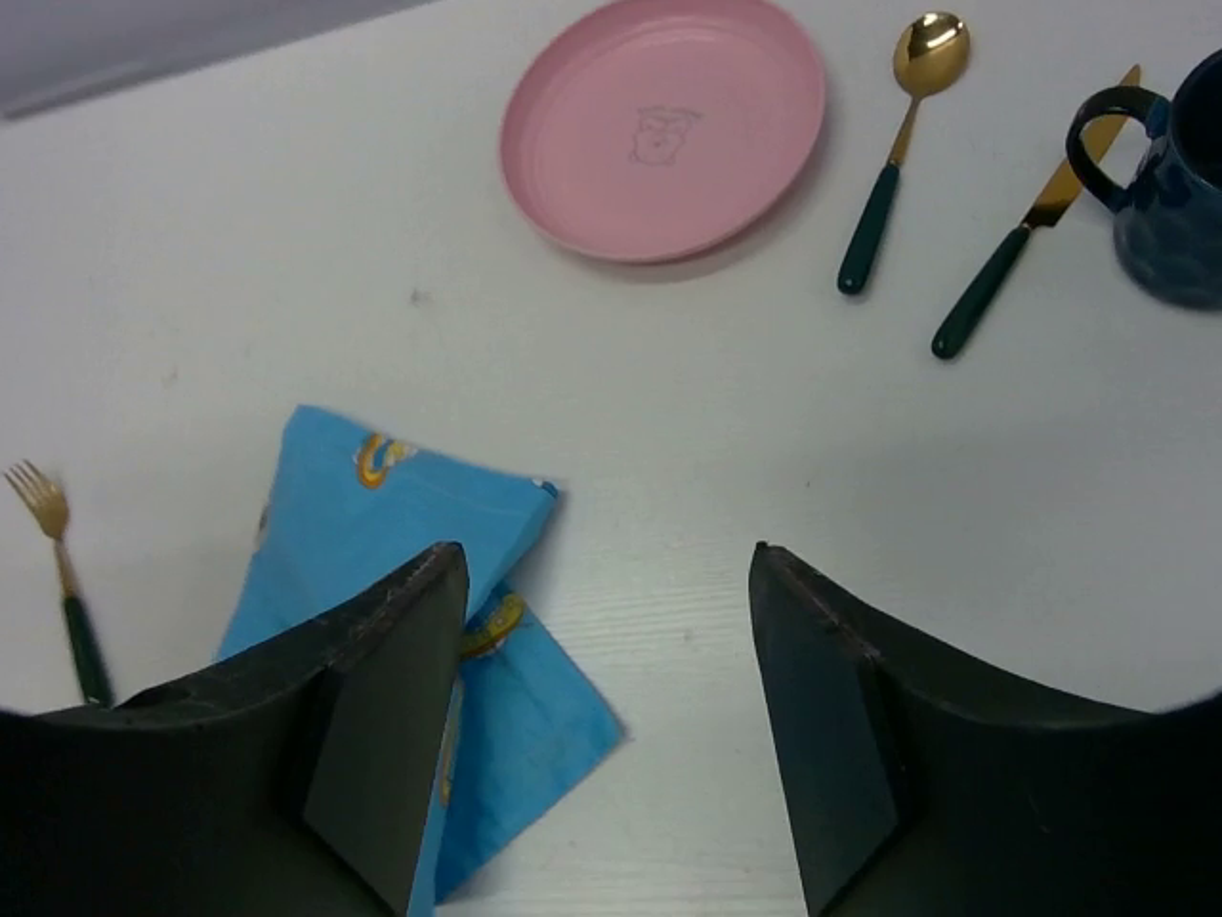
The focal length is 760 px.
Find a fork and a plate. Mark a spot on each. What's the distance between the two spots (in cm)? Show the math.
Fork: pixel (44, 497), depth ≈ 52.1 cm
Plate: pixel (663, 123), depth ≈ 47.1 cm
Gap across the image ≈ 49.1 cm
Depth gap = 52.1 − 47.1 = 5.0 cm
Straight-line distance = √(gap across the image² + depth gap²) = √(49.1² + 5.0²) = 49.4 cm
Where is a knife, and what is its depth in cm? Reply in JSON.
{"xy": [1062, 190], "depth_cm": 38.3}
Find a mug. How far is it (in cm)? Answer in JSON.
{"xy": [1169, 214], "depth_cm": 31.7}
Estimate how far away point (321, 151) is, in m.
0.549
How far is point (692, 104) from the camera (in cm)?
47.0
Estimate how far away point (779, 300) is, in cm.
41.3
